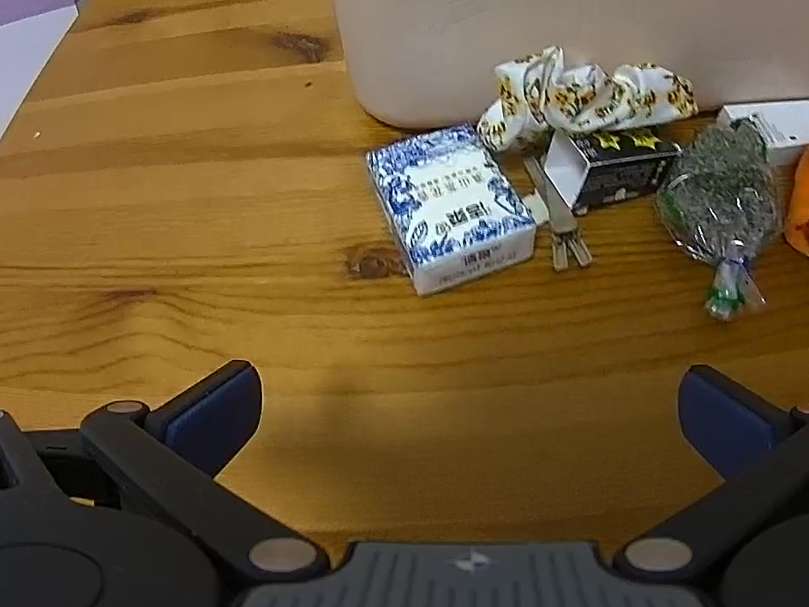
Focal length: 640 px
Along the camera's axes, how far is it from the black box near (621, 165) to the flowered cloth near (582, 97) in each of left/right, up/down and forward/back? (in cm) left by 1.8 centimetres, up by 2.3 centimetres and back by 1.7 centimetres
Determine if the flowered cloth near (582, 97) sits right or left of the blue-and-white box near (450, 213) in the picture. right
Does the blue-and-white box near (450, 213) span more than 2 centimetres in width? yes
In the image, does the flowered cloth near (582, 97) appear up or down from the blue-and-white box near (450, 213)? up
